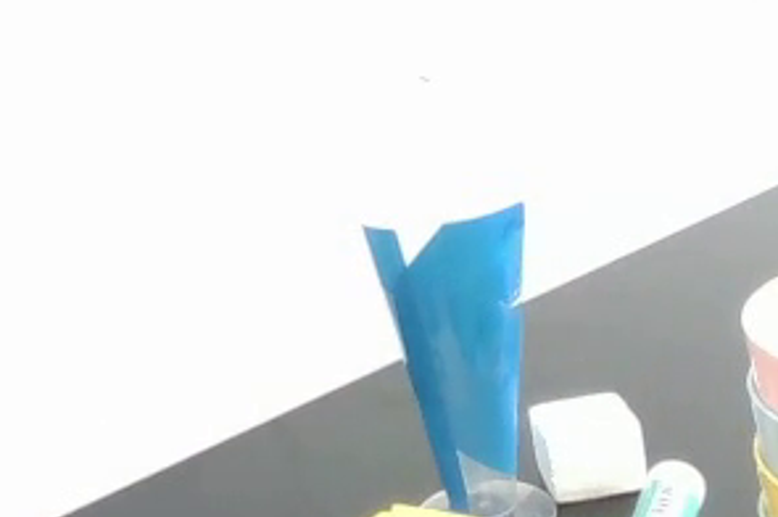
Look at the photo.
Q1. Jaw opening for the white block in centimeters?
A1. Roughly 4.1 cm

